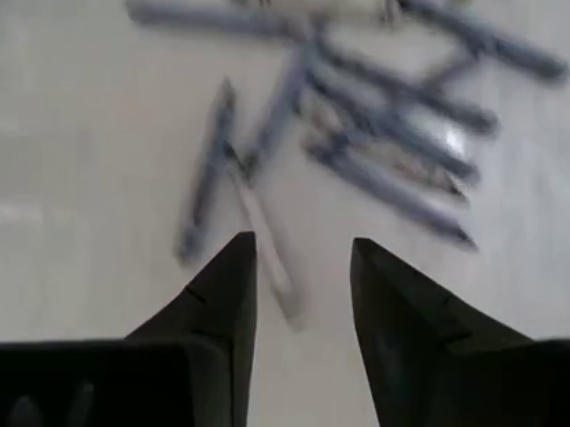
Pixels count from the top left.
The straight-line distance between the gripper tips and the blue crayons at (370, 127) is 4.5in.
